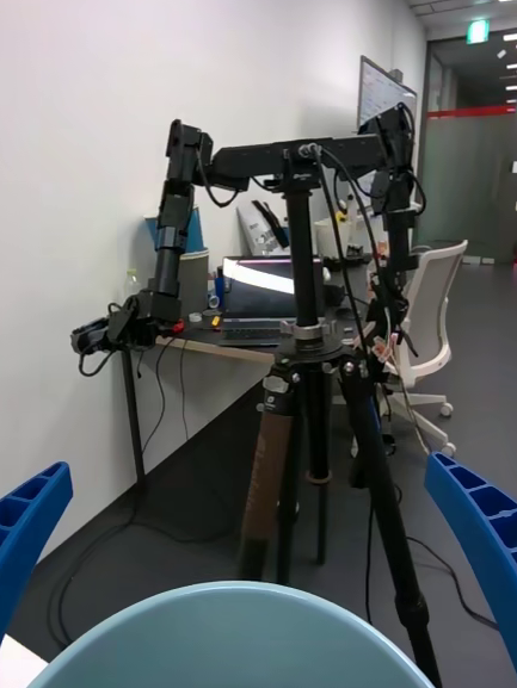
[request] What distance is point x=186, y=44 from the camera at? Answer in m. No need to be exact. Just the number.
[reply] 1.8
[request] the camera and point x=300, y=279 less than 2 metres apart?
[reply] yes
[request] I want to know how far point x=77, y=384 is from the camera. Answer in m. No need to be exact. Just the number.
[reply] 1.6
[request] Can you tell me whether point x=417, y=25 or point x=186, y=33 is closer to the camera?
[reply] point x=186, y=33
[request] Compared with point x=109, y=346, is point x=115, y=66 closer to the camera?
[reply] no
